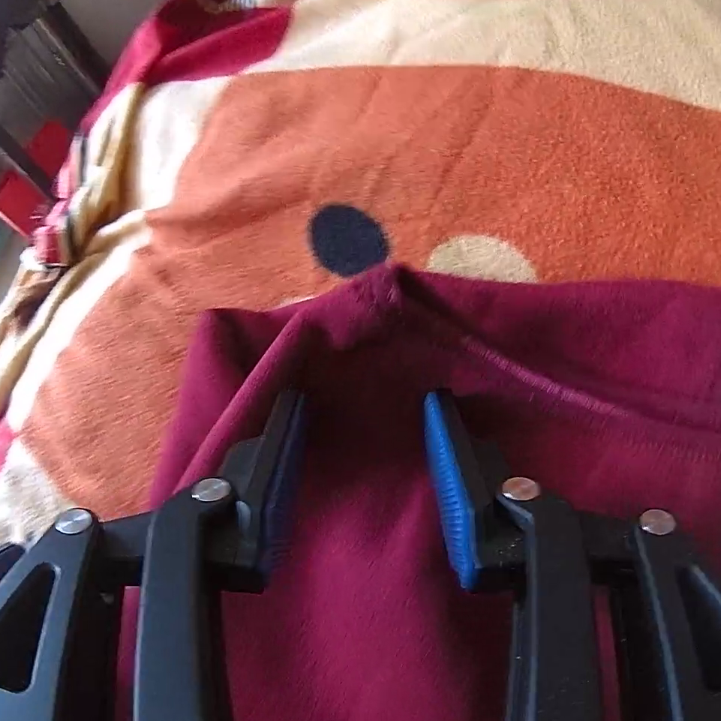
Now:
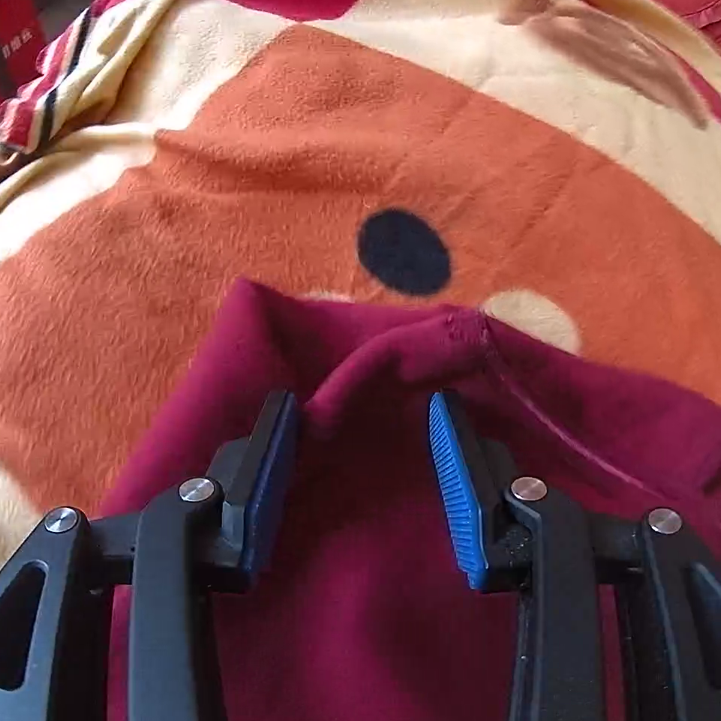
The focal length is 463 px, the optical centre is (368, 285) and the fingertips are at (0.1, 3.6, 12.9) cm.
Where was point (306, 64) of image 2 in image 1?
[241, 109]
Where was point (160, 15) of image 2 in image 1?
[130, 116]
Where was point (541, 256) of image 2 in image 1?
[468, 196]
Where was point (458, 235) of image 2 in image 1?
[384, 207]
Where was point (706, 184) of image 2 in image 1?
[658, 50]
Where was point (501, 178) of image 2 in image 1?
[413, 137]
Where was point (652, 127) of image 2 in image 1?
[577, 19]
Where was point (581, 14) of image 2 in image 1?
out of view
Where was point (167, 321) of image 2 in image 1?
[178, 363]
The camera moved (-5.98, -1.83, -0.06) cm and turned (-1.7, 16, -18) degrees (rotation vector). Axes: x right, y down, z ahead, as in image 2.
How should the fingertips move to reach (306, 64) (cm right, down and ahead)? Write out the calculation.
Same point in image 1: (241, 109)
Lens distortion: noticeable, but triangulation still works here
Corrected for the turn = (241, 109) rotated by (1.7, -16, 18) degrees = (160, 17)
Parallax in x = 160 - 306 = -146 px
Pixels from centre = 160 - 368 = -208 px
Depth = (focal length * move right - pixels from centre * move ahead) / parallax = (463 * (-5.98) - (-208) * (-0.06)) / (-146) = (-2768.74 - 12.48) / (-146) = -2781.22 / (-146) = 19.0 cm
Right of the camera ~ -2.8 cm
Down from the camera ~ -9.9 cm
From the fingertips = (right, down, depth) - fingertips = (-2.8, -9.9, 19.0) - (0.1, 3.6, 12.9) = (-2.9, -13.5, 6.1) cm
Would the fingertips close on that exact spot? no
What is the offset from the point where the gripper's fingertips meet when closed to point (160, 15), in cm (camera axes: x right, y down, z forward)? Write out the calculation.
Same point in image 1: (130, 116)
Lens distortion: noticeable, but triangulation still works here
Corrected for the turn = (130, 116) rotated by (1.7, -16, 18) degrees = (18, -37)
Parallax in x = 18 - 160 = -142 px
Pixels from centre = 18 - 368 = -350 px
Depth = (focal length * move right - pixels from centre * move ahead) / parallax = (463 * (-5.98) - (-350) * (-0.06)) / (-142) = (-2768.74 - 21) / (-142) = -2789.74 / (-142) = 19.6 cm
Right of the camera ~ -11.0 cm
Down from the camera ~ -14.2 cm
From the fingertips = (right, down, depth) - fingertips = (-11.0, -14.2, 19.6) - (0.1, 3.6, 12.9) = (-11.1, -17.8, 6.7) cm
Would the fingertips close on that exact spot? no
